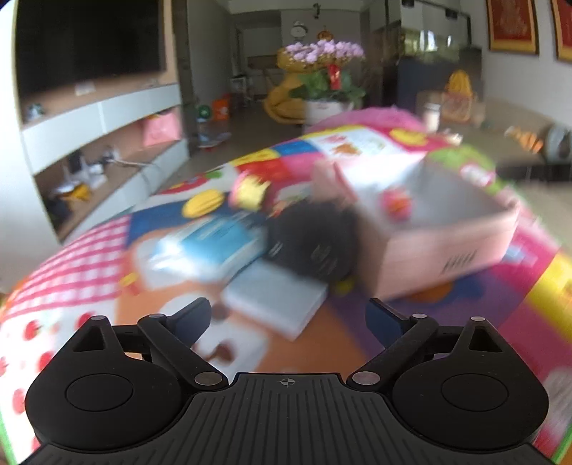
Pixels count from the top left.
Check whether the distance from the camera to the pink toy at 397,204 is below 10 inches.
No.
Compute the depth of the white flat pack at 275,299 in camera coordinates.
8.5 inches.
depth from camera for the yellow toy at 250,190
14.0 inches.
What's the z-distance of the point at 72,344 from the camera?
2.5 inches.
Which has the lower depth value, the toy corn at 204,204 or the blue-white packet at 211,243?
The blue-white packet.
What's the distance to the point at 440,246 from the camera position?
8.2 inches.
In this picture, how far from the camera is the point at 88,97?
43.1 inches.
